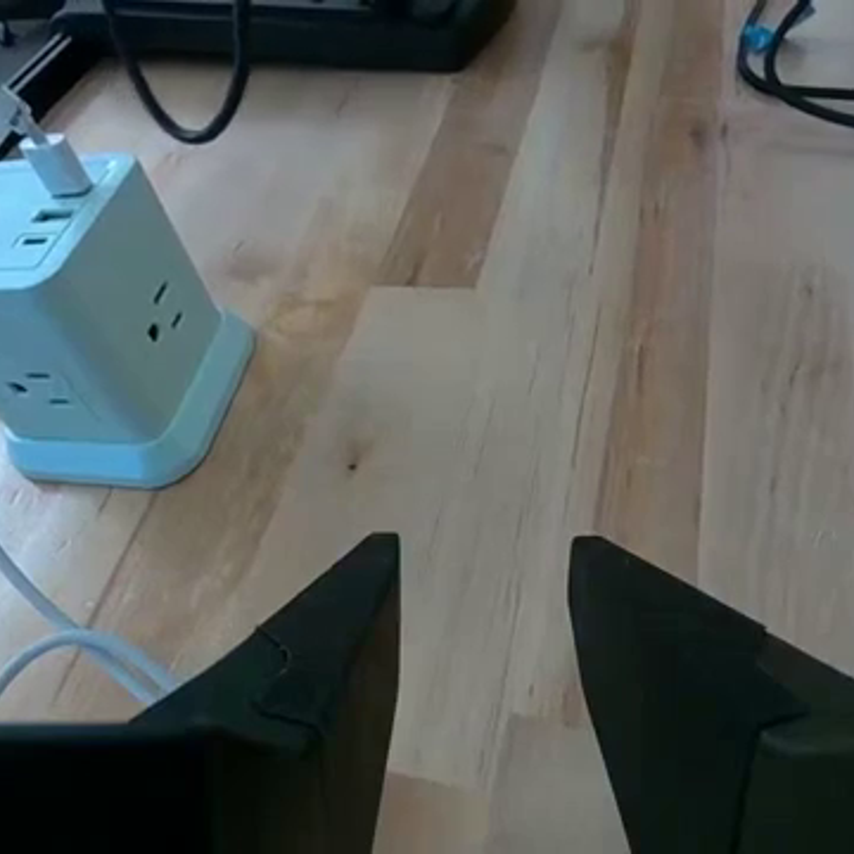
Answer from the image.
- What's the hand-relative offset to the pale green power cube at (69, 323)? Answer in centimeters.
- Left by 11.2 cm, up by 0.9 cm, forward by 12.4 cm.
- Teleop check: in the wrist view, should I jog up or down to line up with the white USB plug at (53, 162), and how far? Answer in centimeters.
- Up by 5.4 cm.
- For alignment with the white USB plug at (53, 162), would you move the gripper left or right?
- Left.
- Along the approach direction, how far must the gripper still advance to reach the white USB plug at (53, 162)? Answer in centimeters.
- 14.5 cm.
